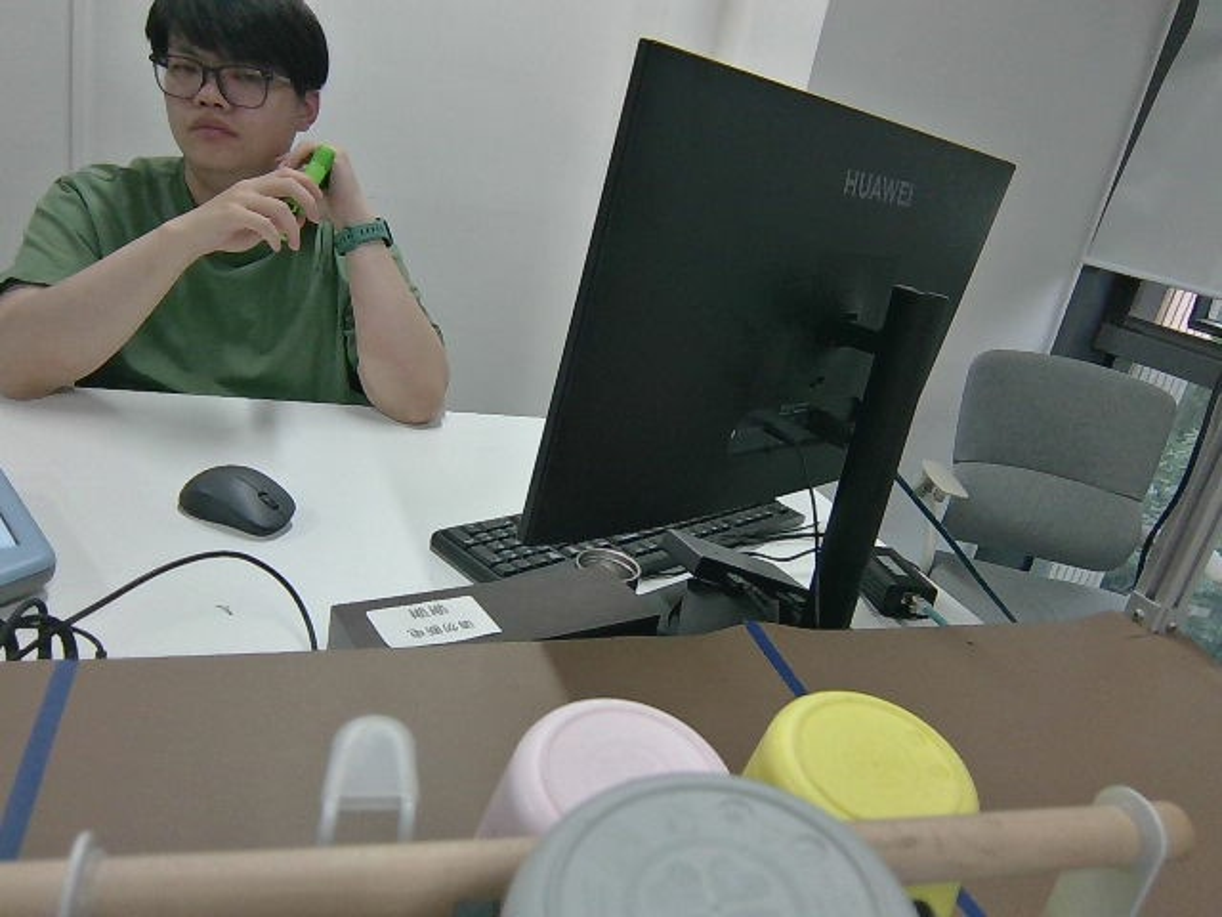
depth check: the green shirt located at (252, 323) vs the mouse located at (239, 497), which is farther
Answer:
green shirt
